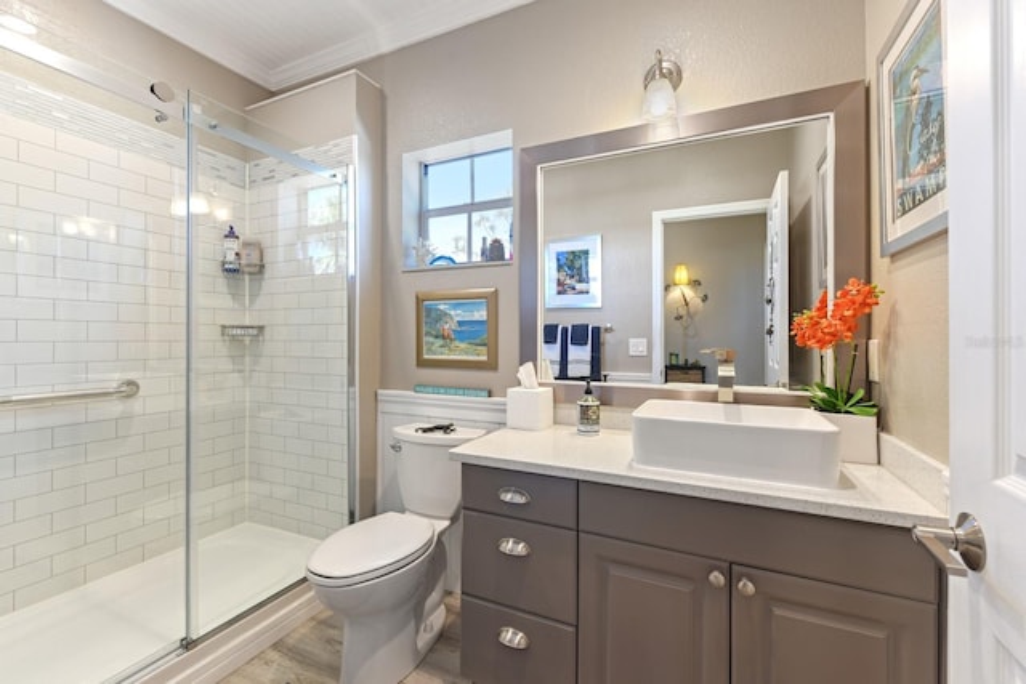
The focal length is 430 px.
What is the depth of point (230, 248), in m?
2.285
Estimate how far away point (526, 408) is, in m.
1.738
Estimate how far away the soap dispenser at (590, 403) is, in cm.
165.6
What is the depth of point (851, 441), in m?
1.247
